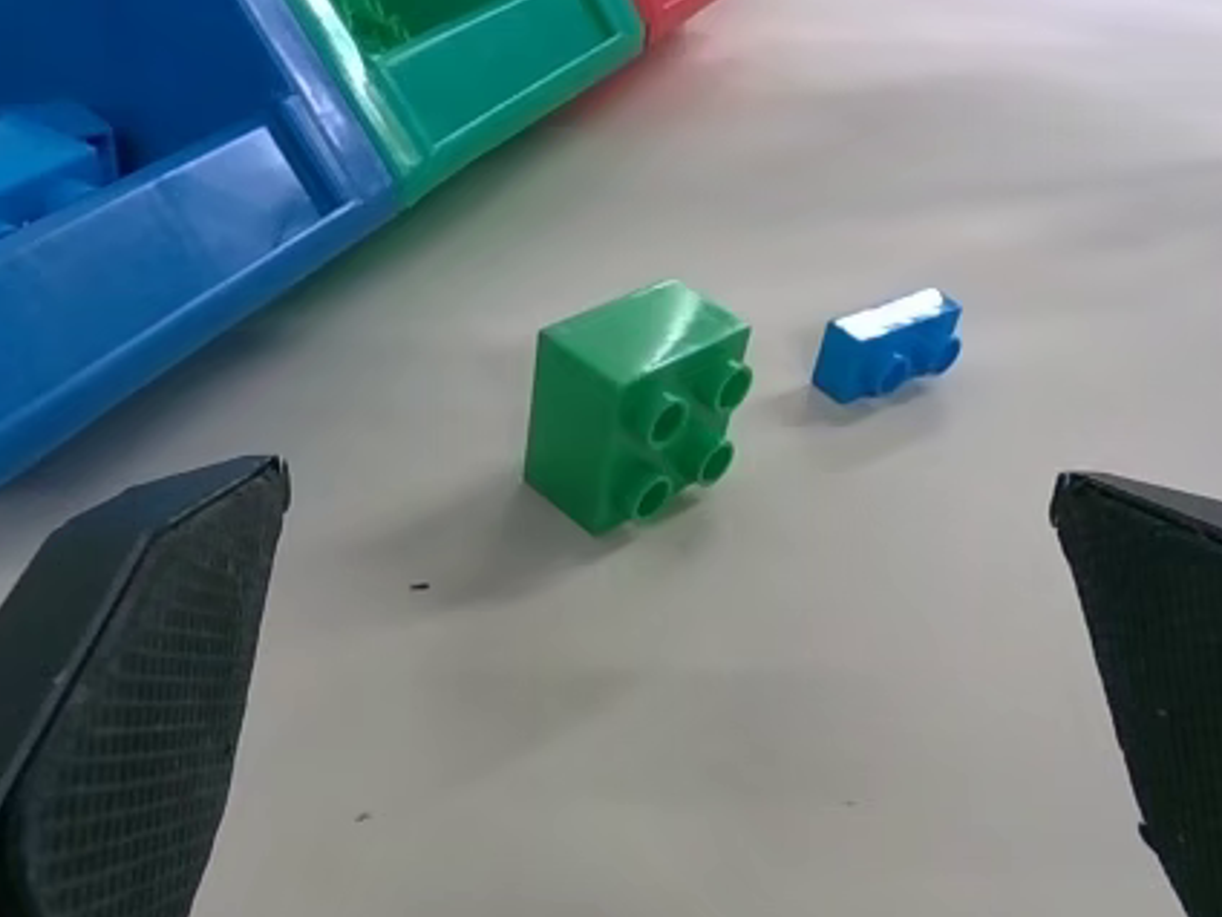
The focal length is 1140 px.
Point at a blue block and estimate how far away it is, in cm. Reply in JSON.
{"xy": [897, 341], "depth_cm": 22.4}
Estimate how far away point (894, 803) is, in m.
0.151
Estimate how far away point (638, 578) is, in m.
0.182
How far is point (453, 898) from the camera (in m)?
0.133
